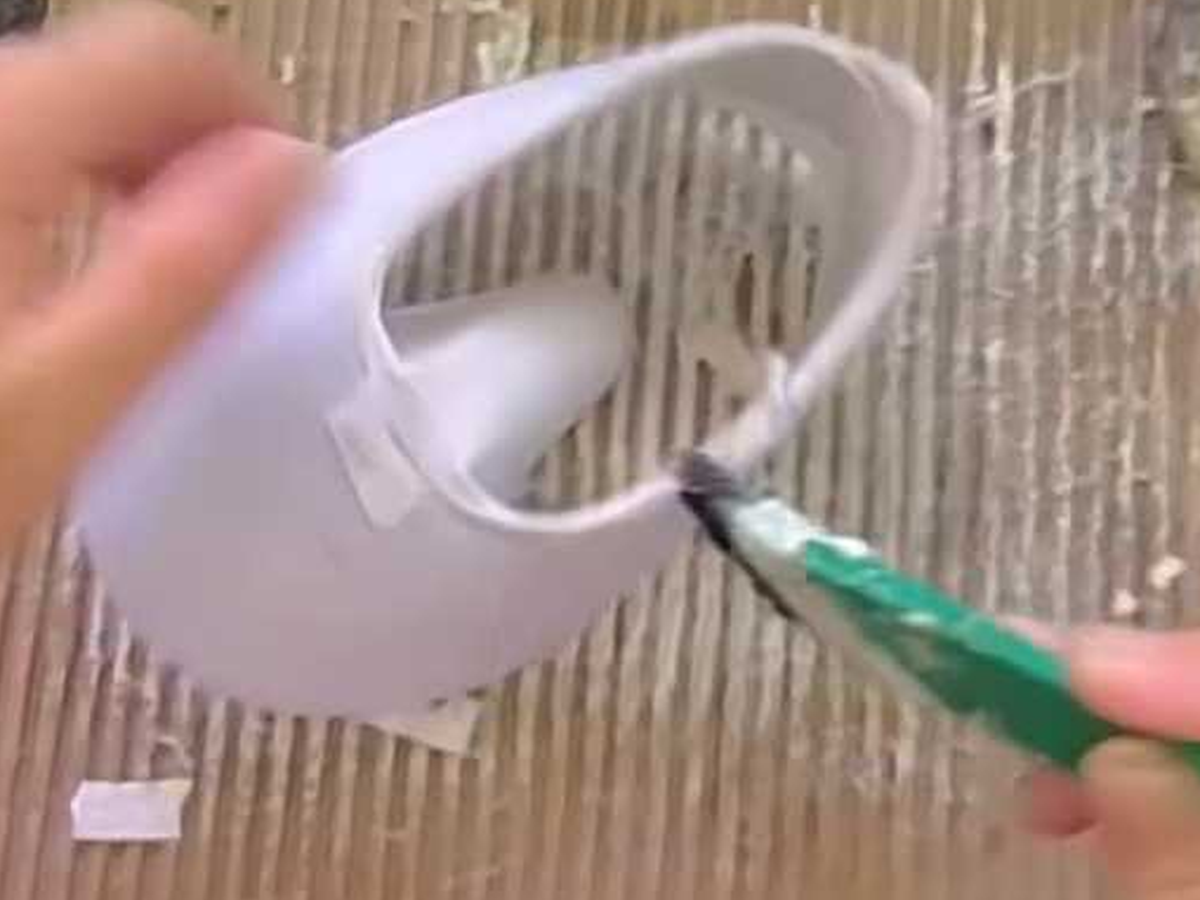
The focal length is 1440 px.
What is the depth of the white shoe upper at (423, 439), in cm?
29.3
